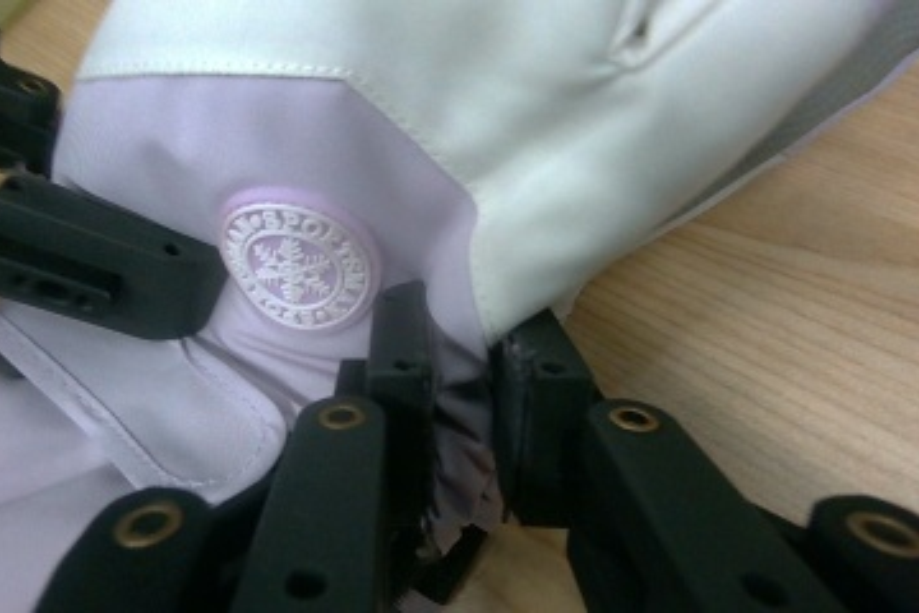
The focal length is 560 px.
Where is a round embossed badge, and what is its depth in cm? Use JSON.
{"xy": [299, 261], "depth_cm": 8.9}
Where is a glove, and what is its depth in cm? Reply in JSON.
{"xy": [458, 146], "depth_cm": 7.9}
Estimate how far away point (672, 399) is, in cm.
11.8
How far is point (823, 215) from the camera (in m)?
0.124
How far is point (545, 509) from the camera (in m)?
0.081
